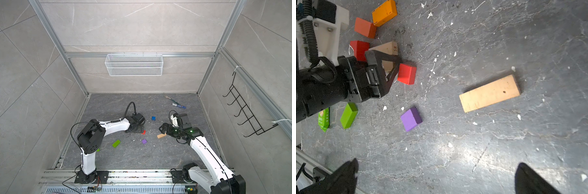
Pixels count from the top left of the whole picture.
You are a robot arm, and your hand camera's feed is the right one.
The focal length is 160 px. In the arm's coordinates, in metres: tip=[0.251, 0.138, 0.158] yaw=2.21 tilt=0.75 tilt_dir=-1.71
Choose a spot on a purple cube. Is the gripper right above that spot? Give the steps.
Purple cube: at (411, 118)
Going straight down, the gripper lands at: (495, 120)
Offset right in the image ≈ -0.137 m
Offset up in the image ≈ -0.009 m
Image right, in the arm's axes = (cos(yaw), sin(yaw)) = (cos(2.21), sin(2.21)) = (-0.597, 0.803)
Image up, in the arm's axes = (-sin(yaw), cos(yaw)) = (-0.803, -0.597)
Move = offset right * image right + offset up * image up = -0.137 * (-0.597, 0.803) + (-0.009) * (-0.803, -0.597) = (0.089, -0.105) m
Goal = tip + move = (0.251, 0.138) + (0.089, -0.105) = (0.340, 0.033) m
Length of the move = sqrt(0.089^2 + (-0.105)^2) = 0.138 m
Lined up (within 0.02 m)? 0.138 >= 0.02, so no
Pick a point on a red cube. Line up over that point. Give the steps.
Red cube: at (406, 74)
Going straight down, the gripper lands at: (495, 120)
Offset right in the image ≈ -0.146 m
Offset up in the image ≈ 0.063 m
Image right, in the arm's axes = (cos(yaw), sin(yaw)) = (cos(2.21), sin(2.21)) = (-0.597, 0.803)
Image up, in the arm's axes = (-sin(yaw), cos(yaw)) = (-0.803, -0.597)
Move = offset right * image right + offset up * image up = -0.146 * (-0.597, 0.803) + 0.063 * (-0.803, -0.597) = (0.037, -0.155) m
Goal = tip + move = (0.251, 0.138) + (0.037, -0.155) = (0.288, -0.017) m
Length of the move = sqrt(0.037^2 + (-0.155)^2) = 0.159 m
Lined up already (within 0.02 m)? 0.159 >= 0.02, so no
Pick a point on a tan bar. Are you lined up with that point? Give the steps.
Tan bar: at (395, 49)
Going straight down, the gripper lands at: (495, 120)
Offset right in the image ≈ -0.182 m
Offset up in the image ≈ 0.110 m
Image right, in the arm's axes = (cos(yaw), sin(yaw)) = (cos(2.21), sin(2.21)) = (-0.597, 0.803)
Image up, in the arm's axes = (-sin(yaw), cos(yaw)) = (-0.803, -0.597)
Move = offset right * image right + offset up * image up = -0.182 * (-0.597, 0.803) + 0.110 * (-0.803, -0.597) = (0.020, -0.212) m
Goal = tip + move = (0.251, 0.138) + (0.020, -0.212) = (0.271, -0.074) m
Length of the move = sqrt(0.020^2 + (-0.212)^2) = 0.213 m
Lined up (within 0.02 m)? 0.213 >= 0.02, so no
